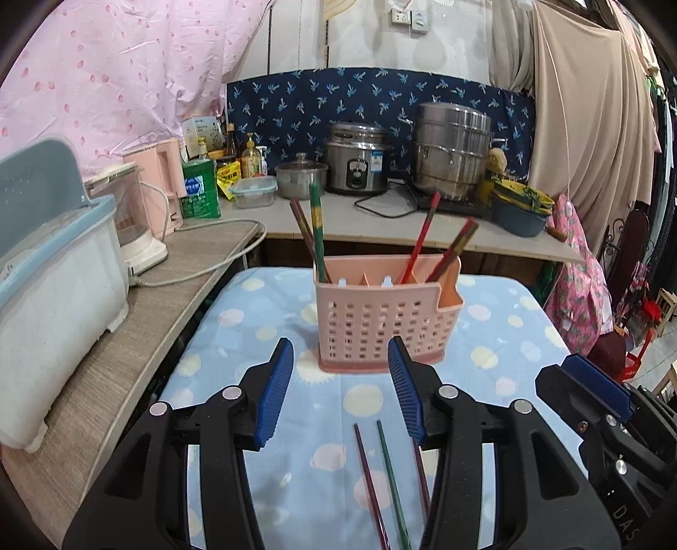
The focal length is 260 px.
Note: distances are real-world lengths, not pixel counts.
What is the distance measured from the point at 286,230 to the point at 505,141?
1023 millimetres

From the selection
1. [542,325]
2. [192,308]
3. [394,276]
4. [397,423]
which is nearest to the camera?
[397,423]

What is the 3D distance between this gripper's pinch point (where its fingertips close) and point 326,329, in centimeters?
17.5

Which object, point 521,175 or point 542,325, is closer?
point 542,325

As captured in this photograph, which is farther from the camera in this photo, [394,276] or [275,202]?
[275,202]

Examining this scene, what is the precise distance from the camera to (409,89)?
0.868m

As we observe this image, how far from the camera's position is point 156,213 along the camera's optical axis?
19.88 inches

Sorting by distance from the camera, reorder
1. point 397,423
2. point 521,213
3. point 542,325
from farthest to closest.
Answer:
point 521,213 > point 542,325 > point 397,423

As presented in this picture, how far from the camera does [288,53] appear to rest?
2.902 feet

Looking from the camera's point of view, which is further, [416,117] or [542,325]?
[416,117]

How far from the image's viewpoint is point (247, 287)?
501 millimetres

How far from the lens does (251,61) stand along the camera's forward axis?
2.947 ft

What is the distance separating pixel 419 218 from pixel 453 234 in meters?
0.126

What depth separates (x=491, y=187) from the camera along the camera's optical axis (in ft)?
2.704

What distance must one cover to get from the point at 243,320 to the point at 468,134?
78.5cm

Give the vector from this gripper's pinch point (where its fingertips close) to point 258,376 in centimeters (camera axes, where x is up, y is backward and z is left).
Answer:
(-0.3, 4.1, 3.0)

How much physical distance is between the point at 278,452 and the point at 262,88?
1.261 metres

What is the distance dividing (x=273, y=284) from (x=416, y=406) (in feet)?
1.524

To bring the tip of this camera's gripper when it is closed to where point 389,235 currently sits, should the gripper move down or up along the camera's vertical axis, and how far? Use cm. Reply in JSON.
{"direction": "up", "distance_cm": 13.1}

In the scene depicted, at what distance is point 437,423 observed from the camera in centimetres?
6.6

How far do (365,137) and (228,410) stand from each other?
2.916 ft

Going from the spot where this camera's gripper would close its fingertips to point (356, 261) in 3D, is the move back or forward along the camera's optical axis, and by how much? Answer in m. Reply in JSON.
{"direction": "forward", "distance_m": 0.188}

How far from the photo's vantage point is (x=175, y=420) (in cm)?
6.4

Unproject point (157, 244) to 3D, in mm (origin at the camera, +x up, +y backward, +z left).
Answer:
(67, -471, 403)

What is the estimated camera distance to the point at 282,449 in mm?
242

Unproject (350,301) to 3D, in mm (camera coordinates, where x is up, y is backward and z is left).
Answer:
(-28, -274, -12)

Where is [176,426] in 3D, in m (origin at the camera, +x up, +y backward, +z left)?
(-0.050, -0.062, 0.053)
